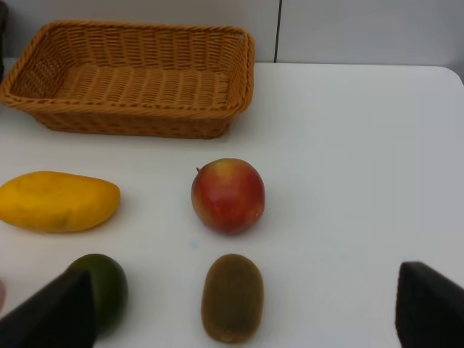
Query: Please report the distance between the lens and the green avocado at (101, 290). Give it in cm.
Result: Around 36.7 cm
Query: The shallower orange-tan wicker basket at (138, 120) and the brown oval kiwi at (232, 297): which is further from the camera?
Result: The shallower orange-tan wicker basket
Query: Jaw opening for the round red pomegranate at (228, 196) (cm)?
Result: Around 7.3 cm
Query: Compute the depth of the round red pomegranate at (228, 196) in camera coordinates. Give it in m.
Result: Around 0.413 m
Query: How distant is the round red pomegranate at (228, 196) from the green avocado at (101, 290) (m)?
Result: Around 0.138 m
